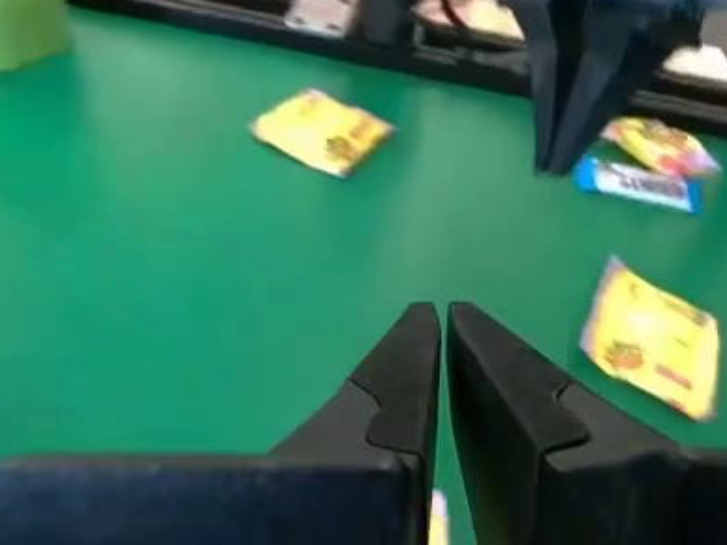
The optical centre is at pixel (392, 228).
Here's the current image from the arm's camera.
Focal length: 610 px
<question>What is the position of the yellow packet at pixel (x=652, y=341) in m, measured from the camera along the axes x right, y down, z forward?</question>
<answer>[0.152, 0.066, 0.351]</answer>
